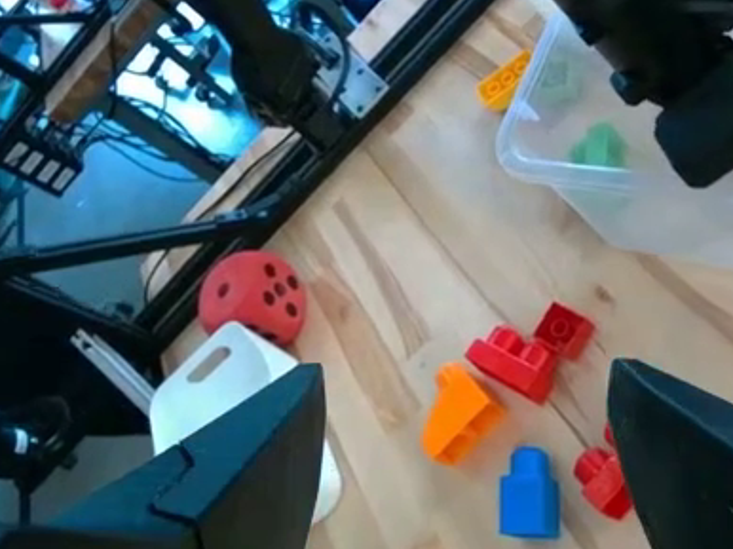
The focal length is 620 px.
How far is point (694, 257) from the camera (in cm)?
43.4
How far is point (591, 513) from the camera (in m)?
0.415
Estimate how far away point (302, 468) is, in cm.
9.1
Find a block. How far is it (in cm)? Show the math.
Position in the image: (468, 415)
Edges: (421, 443), (479, 385)
Apparent size = sqrt((479 - 421)^2 + (443 - 385)^2) = 82 px
Physical size ≈ 6.4 cm
Depth = focal length * physical size / apparent size = 620 * 6.4 / 82 = 48.4 cm
